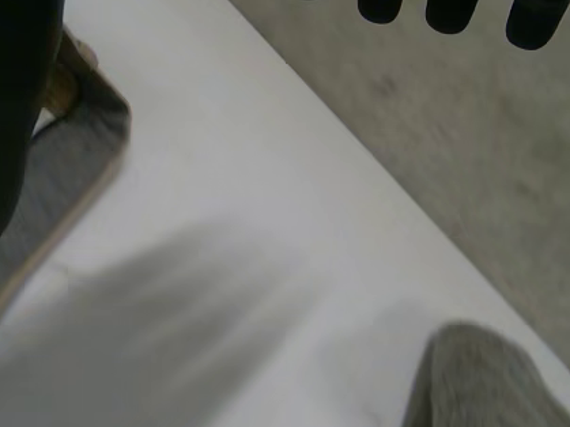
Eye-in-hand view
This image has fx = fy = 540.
Of point <93, 165> and point <429, 203>, which one is farther from the camera?
point <429, 203>
Camera-to-point <314, 157> range? In inches, please.
21.8
Which one is more distant from the lens: point <470, 108> or point <184, 355>?
point <470, 108>
how far away is point <108, 408> from the camera in this shot
In inches, please.
8.8
What depth would a depth sensor at the camera report for point <539, 157>? In inches, please.
24.2
From point <429, 203>, how far is point <93, 165>? In inches, please.
18.6
